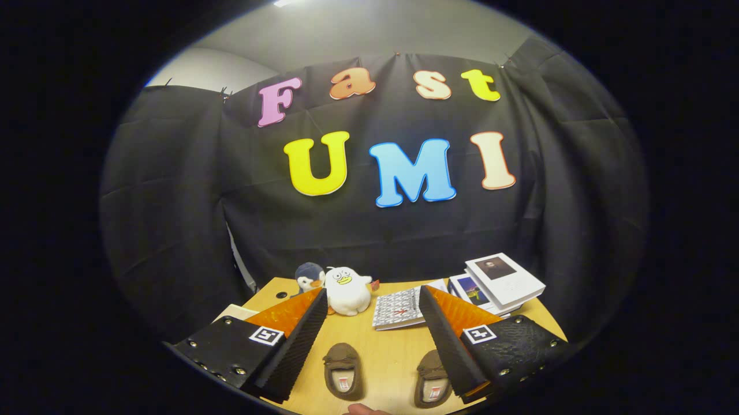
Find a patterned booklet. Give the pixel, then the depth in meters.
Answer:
(396, 309), 0.536 meters

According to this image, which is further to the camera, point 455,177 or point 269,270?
point 269,270

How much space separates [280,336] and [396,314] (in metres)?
0.54

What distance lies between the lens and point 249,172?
2.849ft

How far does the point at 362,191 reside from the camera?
2.707 feet

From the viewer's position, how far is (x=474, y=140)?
0.71 meters

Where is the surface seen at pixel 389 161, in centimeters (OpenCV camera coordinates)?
(6.0, -26.7, 78.6)

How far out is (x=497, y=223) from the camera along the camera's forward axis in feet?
2.51

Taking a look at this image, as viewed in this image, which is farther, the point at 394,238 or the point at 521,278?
the point at 394,238

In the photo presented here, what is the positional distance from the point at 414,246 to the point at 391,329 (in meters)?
0.45

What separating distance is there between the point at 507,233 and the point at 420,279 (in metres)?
0.51

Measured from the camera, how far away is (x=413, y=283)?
771 mm

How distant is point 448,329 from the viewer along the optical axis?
7.8cm

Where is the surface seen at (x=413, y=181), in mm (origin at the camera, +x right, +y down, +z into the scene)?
(159, -163, 790)

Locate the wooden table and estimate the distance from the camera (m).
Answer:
[384,352], 0.398 m

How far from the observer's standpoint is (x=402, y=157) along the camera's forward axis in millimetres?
775

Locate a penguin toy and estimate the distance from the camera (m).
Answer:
[309, 276], 0.557 m

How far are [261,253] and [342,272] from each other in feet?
2.12

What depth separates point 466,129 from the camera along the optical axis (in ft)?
2.31

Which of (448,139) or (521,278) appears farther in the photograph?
(448,139)
